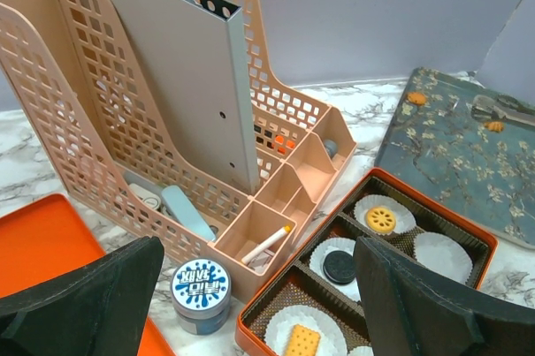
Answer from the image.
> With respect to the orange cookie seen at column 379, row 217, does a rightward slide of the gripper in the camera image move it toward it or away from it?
toward it
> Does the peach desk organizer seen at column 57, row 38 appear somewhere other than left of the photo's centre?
no
